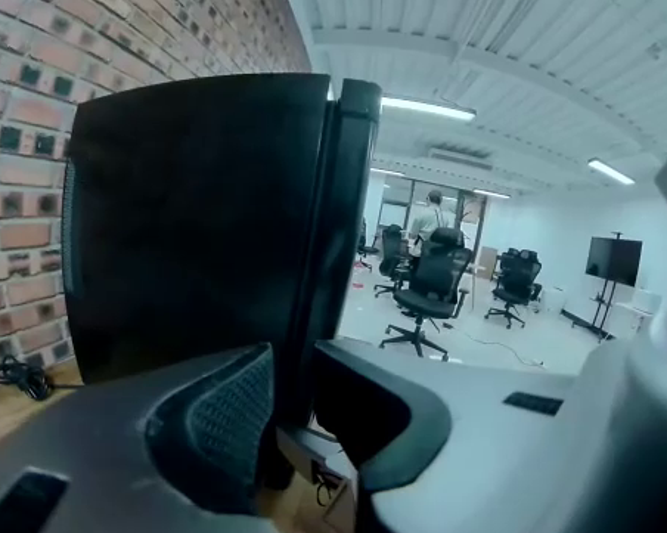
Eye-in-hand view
From the lens, the spot at <191, 219> is about 15.9 cm away.
The distance between the lens and the spot at <350, 36> is 147.3 cm.
As far as I can tell, the spot at <338, 200> is 15.5 cm from the camera.
Along the camera's viewing axis, the spot at <384, 256> is 360.5 cm out.
